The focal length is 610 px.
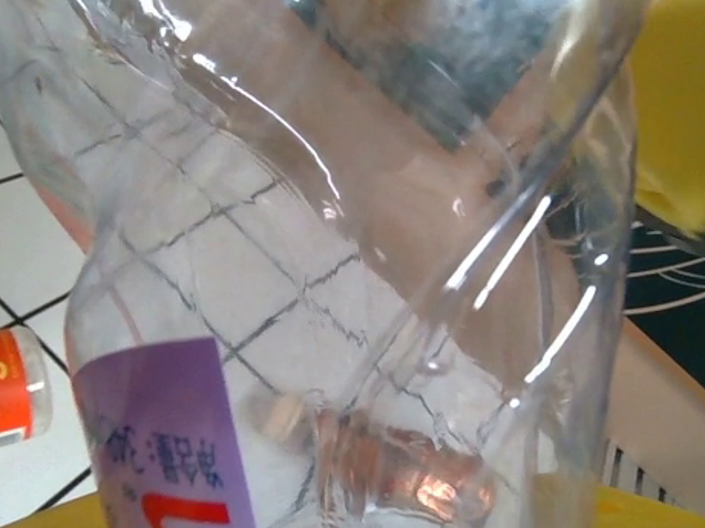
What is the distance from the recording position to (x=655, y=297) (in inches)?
21.49

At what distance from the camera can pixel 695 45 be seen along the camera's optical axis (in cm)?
12.6

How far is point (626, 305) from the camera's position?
55.9 cm

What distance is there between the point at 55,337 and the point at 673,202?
14.04 inches

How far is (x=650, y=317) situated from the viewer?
0.555 m

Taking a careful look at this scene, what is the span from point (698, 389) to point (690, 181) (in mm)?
511

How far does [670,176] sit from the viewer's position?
134 mm

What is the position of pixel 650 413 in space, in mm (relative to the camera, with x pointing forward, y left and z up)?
(591, -294, -148)

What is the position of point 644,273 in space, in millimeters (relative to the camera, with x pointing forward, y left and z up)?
(542, -262, -8)

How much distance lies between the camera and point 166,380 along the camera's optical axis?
37 millimetres

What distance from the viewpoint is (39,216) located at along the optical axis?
425 millimetres

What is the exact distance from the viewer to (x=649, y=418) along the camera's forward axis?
59.4 cm

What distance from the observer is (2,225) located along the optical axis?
40.4cm

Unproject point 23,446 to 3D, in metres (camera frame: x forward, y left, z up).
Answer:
(0.326, 0.180, -0.100)

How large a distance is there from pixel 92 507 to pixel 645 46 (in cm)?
12.8

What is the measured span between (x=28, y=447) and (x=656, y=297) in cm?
50.8
